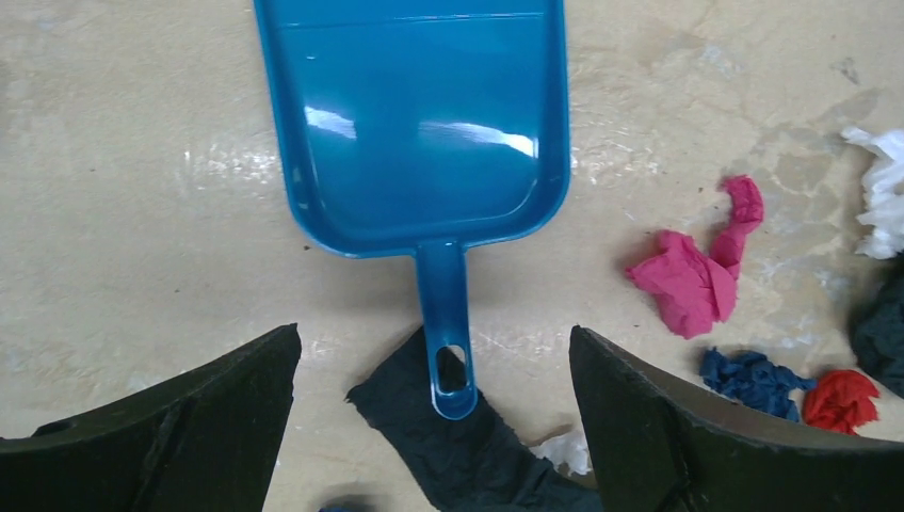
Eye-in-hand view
Q: Suppose the picture is rotated 360 degrees. Which side of the gripper would the white scrap located at column 880, row 245 then be on, right or left?
A: Right
Q: Sliding the red scrap located at column 839, row 408 toward the blue dustpan? Push it left or right, as the camera sees it?
A: Left
Q: Which side of the image centre is crowded by the pink scrap located at column 689, row 277, right or left?
A: Right
Q: To centre the red scrap located at column 839, row 408 in a zoomed-in view, which direction should the image itself be dragged, right or left?
A: Left
Q: Would it be false to say the pink scrap located at column 689, row 277 is to the right of the blue dustpan from the camera's view?
A: No
Q: Which side of centre, right or left, is the only one the white scrap located at column 880, row 245 is absent from?
A: Left
